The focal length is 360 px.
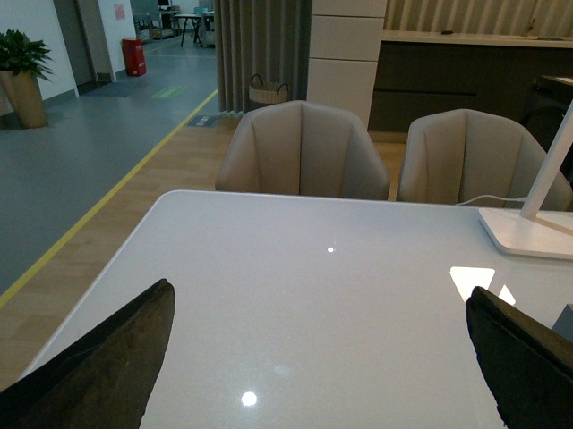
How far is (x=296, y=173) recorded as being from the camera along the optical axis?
3.165 feet

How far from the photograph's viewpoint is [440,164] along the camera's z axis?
91.7 centimetres

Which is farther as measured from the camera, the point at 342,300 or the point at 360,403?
the point at 342,300

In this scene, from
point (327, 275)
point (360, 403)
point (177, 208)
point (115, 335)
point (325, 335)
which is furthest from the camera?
point (177, 208)

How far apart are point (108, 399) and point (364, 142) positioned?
89.6 centimetres

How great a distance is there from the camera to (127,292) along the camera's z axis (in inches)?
22.32

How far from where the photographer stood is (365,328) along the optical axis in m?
0.52

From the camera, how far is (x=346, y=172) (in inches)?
36.88

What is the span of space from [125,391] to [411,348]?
1.594 ft

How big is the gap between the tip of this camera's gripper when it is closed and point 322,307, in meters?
0.47

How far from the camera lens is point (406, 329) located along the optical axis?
1.713 feet

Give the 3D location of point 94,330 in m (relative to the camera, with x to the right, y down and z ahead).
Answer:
(-0.041, 0.024, 0.076)

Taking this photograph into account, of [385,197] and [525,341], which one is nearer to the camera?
[525,341]

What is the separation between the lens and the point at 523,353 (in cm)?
7.7

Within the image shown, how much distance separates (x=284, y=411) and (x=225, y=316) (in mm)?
168

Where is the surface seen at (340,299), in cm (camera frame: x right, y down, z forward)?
(8.7, 12.8, 57.2)

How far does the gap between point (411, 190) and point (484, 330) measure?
2.791 feet

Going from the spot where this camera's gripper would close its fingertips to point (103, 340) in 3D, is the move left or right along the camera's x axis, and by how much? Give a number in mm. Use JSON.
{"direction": "left", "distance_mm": 46}

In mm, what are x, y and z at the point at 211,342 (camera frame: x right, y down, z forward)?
(-102, 169, 489)

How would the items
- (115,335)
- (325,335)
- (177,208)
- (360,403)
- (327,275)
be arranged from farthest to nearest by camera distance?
(177,208), (327,275), (325,335), (360,403), (115,335)

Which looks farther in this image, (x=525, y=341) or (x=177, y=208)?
(x=177, y=208)

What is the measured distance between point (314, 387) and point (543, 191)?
0.63 metres

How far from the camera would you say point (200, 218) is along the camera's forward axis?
77.9cm

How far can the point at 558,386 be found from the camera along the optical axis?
0.07 metres

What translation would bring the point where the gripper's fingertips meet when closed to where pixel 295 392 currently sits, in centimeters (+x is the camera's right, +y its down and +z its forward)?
(0.3, 18.9, 32.9)

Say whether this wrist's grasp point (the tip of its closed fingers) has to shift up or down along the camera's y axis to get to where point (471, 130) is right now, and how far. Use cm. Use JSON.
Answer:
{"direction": "up", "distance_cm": 25.2}

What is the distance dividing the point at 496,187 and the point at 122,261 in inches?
35.41
